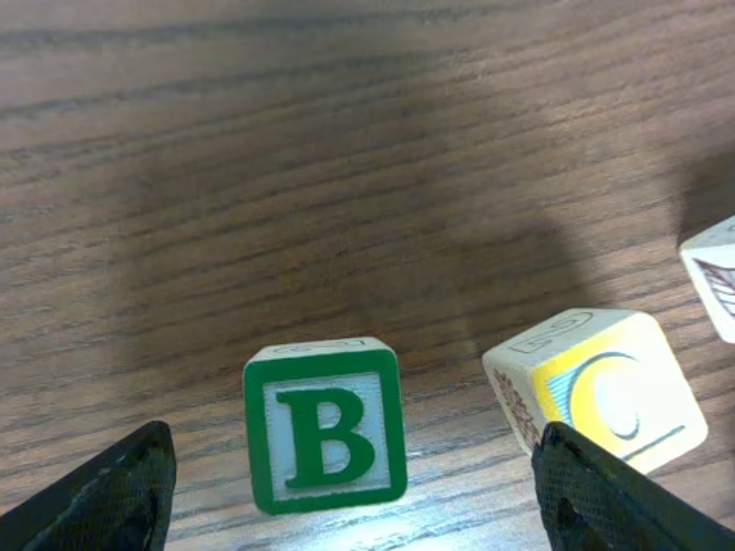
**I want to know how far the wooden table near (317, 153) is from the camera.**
Approximately 128 mm.

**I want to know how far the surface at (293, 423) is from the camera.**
Approximately 94 mm.

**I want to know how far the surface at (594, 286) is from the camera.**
Approximately 134 mm.

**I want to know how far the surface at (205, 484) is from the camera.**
Approximately 121 mm.

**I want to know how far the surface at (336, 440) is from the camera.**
Approximately 95 mm.

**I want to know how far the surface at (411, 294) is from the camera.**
Approximately 129 mm.

